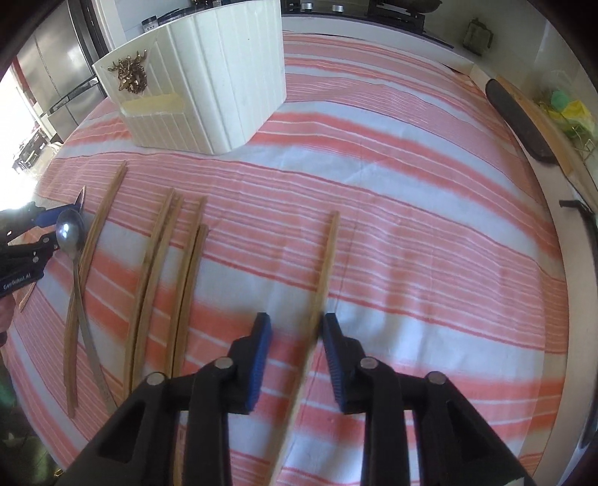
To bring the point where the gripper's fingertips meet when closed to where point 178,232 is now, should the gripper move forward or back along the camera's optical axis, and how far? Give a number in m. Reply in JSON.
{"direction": "forward", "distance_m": 0.019}

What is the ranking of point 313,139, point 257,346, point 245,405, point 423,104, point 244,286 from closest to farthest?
point 245,405
point 257,346
point 244,286
point 313,139
point 423,104

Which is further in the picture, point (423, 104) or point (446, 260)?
point (423, 104)

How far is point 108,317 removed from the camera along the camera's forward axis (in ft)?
0.41

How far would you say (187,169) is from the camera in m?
0.17

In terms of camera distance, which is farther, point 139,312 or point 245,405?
point 139,312

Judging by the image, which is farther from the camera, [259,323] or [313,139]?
[313,139]

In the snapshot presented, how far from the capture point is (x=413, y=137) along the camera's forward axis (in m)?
0.18

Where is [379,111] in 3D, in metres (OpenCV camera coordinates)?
(0.089, -0.154, 0.193)

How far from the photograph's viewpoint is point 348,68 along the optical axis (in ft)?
0.81

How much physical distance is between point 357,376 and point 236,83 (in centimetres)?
19.1

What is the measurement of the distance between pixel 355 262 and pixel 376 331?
0.04 meters

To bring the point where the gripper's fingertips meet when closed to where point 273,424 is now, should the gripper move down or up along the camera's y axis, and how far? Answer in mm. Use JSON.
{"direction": "down", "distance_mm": 55}

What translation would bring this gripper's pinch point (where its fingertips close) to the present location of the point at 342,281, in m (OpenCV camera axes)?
(0.027, -0.023, 0.002)

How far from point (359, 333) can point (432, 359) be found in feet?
0.17

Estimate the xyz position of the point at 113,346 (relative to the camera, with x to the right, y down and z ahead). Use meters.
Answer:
(-0.130, 0.063, 0.116)

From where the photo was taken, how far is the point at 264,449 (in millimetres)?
96

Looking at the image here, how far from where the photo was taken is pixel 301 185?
0.16 metres

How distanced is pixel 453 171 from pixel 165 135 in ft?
0.89

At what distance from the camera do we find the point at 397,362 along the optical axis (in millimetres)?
111

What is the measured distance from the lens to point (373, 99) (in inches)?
7.96

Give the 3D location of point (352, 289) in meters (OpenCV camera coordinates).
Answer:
(0.033, 0.018, 0.130)

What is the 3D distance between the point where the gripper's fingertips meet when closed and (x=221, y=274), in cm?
5.4

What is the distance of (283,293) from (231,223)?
0.06 meters

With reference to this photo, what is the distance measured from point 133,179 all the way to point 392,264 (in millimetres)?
233

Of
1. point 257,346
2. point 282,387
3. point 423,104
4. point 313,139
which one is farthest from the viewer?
point 423,104

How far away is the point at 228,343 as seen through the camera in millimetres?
120
